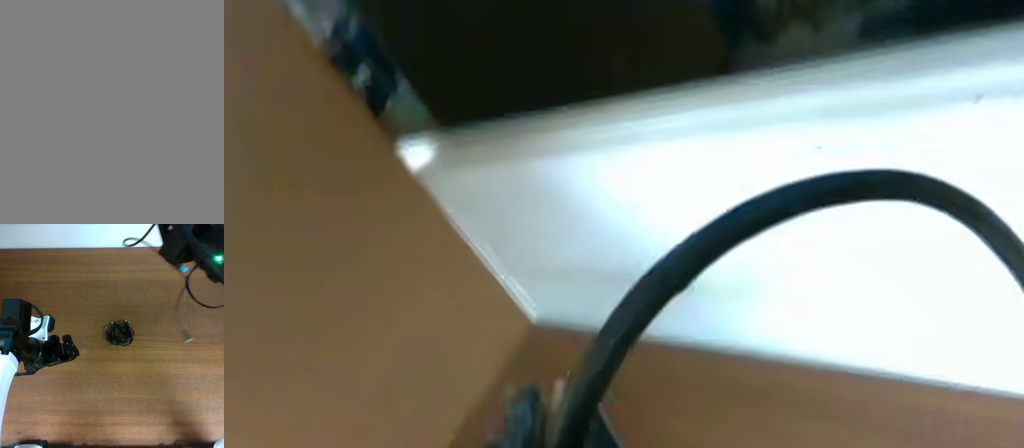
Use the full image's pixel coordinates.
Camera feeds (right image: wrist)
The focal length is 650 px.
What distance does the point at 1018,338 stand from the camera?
0.649 metres

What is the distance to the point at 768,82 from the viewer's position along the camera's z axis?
0.622 meters

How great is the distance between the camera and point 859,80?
559mm

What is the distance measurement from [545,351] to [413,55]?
0.532 meters

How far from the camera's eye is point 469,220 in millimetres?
1045

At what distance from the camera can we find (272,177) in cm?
81.0

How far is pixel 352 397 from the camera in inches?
35.58

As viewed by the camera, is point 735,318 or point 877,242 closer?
point 877,242

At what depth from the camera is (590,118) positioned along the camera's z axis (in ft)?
2.513

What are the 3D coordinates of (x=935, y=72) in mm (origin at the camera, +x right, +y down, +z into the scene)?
(242, -119, 520)

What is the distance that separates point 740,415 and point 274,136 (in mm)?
704

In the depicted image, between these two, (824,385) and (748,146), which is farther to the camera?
(824,385)

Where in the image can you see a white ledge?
(826, 209)

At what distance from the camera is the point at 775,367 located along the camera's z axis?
86.7 cm

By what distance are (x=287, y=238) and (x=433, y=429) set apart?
0.386 meters

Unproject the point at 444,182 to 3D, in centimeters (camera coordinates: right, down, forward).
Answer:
(-28.2, -6.4, 99.1)

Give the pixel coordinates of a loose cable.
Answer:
(866, 185)

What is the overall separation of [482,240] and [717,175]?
51.5 cm

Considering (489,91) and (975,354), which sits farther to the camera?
(489,91)
